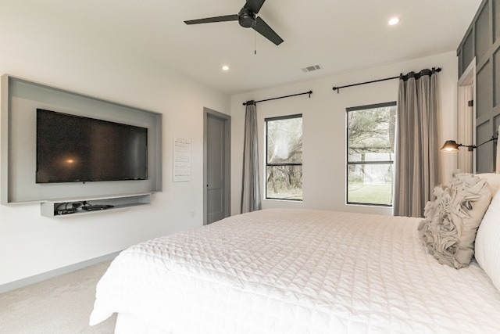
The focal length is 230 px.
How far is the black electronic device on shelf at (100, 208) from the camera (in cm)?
274.6
